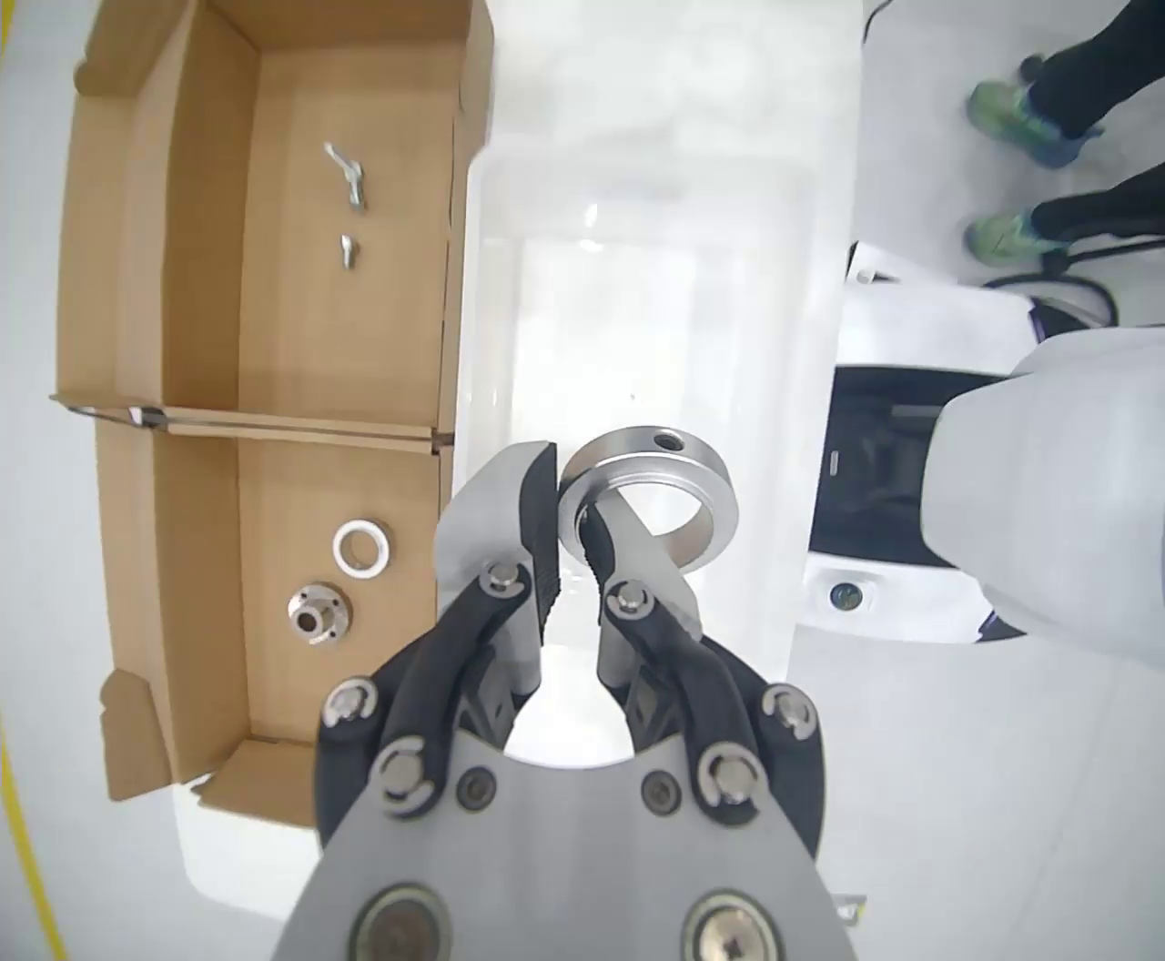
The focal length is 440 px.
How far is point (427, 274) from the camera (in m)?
0.34
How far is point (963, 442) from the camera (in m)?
0.35
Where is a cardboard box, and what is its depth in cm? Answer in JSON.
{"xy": [291, 318], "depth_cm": 35.5}
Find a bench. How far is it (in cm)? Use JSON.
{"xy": [666, 82], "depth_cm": 31.5}
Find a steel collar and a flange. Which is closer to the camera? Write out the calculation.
Steel collar: at (627, 459), depth ≈ 11.7 cm
Flange: at (318, 617), depth ≈ 36.3 cm
Compare the depths: 11.7 < 36.3
Closer: steel collar
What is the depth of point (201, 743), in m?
0.36
